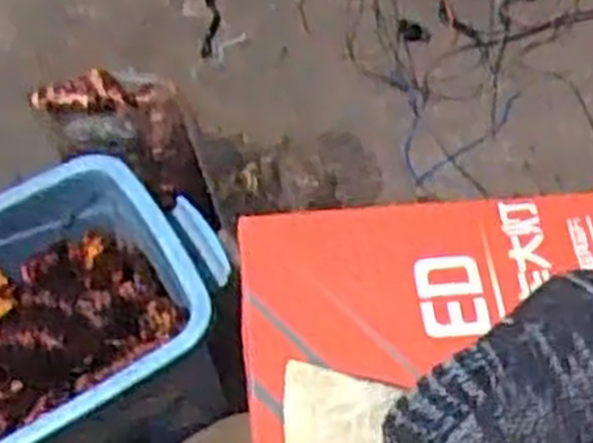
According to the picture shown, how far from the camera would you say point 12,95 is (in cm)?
99.5

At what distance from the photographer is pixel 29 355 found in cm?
72.0

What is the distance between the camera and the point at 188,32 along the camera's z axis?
3.314 feet

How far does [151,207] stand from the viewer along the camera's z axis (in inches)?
28.41

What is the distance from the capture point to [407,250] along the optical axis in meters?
0.319

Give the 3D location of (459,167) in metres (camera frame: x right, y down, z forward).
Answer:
(0.144, -0.048, 0.889)

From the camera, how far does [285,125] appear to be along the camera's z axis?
908 mm

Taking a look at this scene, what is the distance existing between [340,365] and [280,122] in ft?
2.076

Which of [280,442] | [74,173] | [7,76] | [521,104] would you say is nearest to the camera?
[280,442]

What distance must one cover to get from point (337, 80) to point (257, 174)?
135 millimetres

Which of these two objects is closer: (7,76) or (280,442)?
(280,442)

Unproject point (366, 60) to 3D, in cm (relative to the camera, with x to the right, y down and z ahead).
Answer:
(6.5, -14.8, 94.0)

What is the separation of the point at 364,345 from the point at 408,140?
0.614 m

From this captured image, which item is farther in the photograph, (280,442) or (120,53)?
(120,53)

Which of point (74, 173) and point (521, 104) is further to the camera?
point (521, 104)

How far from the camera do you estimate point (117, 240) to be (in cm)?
78.3

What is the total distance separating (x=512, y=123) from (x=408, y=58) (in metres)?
0.113

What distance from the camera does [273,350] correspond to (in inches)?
11.62

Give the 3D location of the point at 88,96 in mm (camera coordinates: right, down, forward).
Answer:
(-153, -94, 798)

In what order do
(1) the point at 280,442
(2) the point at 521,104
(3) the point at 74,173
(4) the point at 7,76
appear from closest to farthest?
(1) the point at 280,442 → (3) the point at 74,173 → (2) the point at 521,104 → (4) the point at 7,76

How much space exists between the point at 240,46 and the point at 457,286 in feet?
2.298

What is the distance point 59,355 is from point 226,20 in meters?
0.409

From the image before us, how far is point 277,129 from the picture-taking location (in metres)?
0.904
